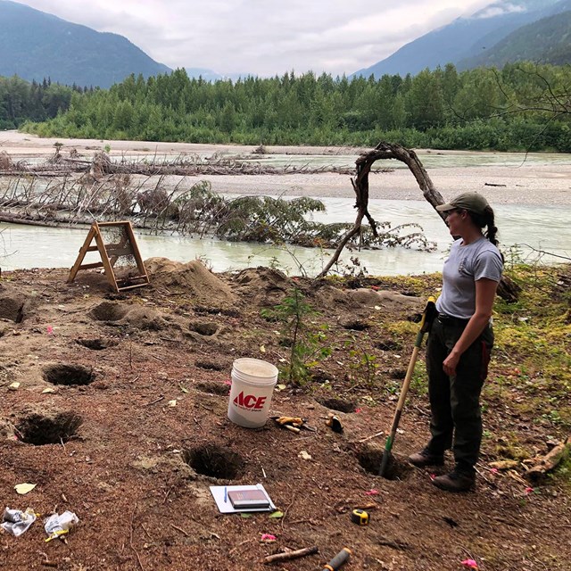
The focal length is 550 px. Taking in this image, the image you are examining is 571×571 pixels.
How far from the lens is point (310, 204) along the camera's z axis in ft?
47.4

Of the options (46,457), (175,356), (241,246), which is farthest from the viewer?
(241,246)

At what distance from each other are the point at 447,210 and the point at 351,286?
19.2ft

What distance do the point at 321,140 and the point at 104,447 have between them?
71.1 meters

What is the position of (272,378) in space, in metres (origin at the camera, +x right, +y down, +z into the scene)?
(-0.09, 0.66, 3.89)

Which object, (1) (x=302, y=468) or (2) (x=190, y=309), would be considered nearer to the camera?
(1) (x=302, y=468)

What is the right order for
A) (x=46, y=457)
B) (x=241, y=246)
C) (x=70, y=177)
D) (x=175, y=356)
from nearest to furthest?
(x=46, y=457)
(x=175, y=356)
(x=241, y=246)
(x=70, y=177)

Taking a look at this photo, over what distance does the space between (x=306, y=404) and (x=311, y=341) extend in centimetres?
71

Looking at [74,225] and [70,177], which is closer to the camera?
[74,225]

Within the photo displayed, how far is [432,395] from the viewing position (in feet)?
12.4

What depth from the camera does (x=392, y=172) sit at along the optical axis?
3766 centimetres

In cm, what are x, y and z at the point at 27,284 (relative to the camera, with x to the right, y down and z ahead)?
(-358, -2, 759)

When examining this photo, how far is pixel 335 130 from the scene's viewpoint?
77.8 m

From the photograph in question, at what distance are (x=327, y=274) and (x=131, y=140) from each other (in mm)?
74043

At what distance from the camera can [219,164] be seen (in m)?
35.8

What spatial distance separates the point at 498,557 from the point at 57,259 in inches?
435

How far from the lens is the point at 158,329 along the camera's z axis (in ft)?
20.2

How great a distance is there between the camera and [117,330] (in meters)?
6.00

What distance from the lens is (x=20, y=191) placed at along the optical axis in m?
21.4

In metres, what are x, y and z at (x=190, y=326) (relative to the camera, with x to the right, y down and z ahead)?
(-1.12, 0.48, 6.49)

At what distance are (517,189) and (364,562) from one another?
27.8 metres

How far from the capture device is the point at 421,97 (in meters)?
74.9
